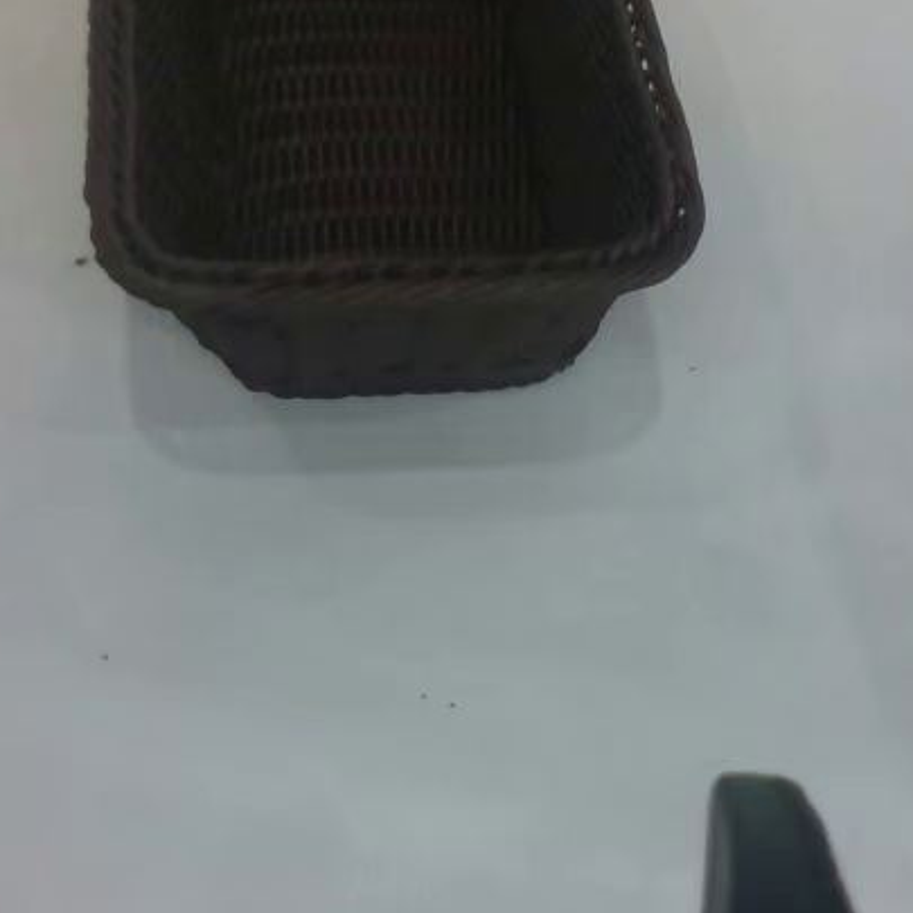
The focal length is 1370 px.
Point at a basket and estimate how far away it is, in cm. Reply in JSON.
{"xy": [402, 341], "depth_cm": 46.8}
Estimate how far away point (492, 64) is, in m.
0.62
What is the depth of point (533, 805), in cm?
45.1
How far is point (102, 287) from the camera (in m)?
0.55
